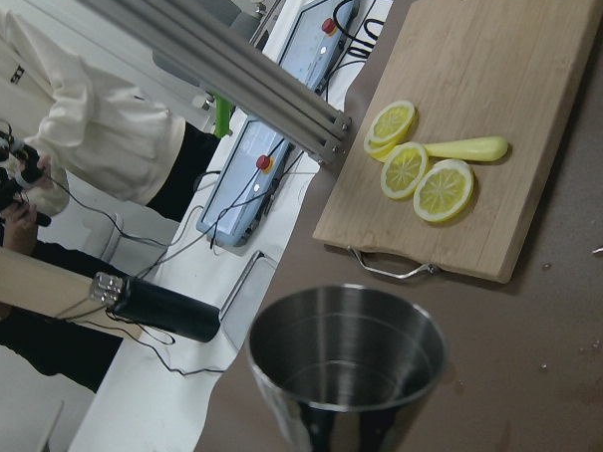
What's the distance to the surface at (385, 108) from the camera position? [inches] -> 20.5
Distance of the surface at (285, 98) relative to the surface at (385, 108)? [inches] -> 4.6
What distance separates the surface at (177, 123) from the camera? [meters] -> 1.461
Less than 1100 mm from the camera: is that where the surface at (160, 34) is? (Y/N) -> Y
